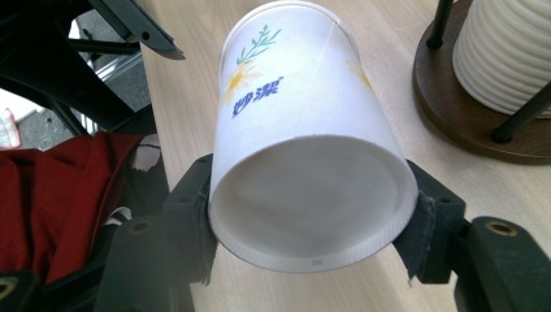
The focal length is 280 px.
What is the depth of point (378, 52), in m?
0.19
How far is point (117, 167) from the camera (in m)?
0.29
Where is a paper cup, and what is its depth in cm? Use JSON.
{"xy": [315, 186], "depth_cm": 6.5}
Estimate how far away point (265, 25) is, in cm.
8.5
